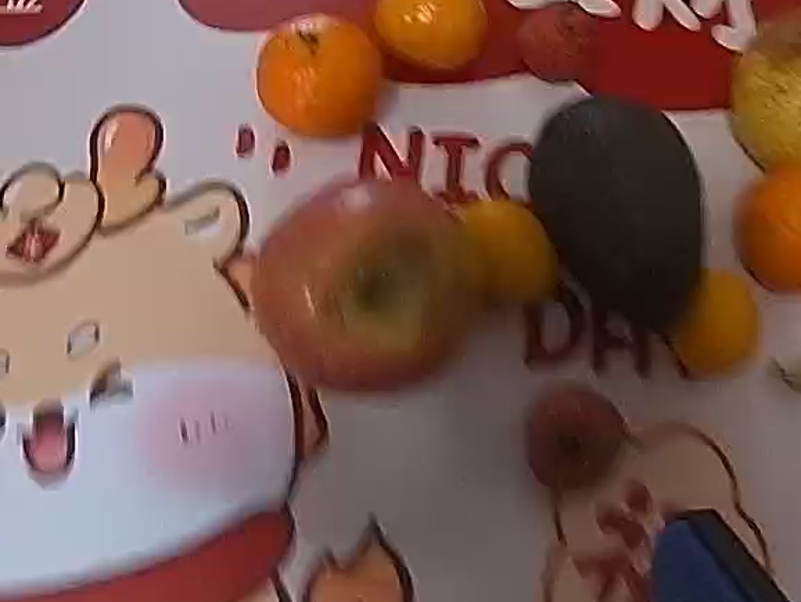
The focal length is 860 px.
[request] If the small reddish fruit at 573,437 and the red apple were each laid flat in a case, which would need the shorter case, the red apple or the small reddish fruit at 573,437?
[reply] the small reddish fruit
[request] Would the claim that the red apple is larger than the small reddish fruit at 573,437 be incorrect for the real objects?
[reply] no
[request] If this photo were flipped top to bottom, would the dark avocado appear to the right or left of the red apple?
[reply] right
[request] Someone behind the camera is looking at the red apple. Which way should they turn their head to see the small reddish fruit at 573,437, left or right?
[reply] right
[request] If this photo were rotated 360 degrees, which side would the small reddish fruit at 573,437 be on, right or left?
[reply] right
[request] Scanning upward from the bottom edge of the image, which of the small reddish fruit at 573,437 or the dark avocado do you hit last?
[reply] the dark avocado
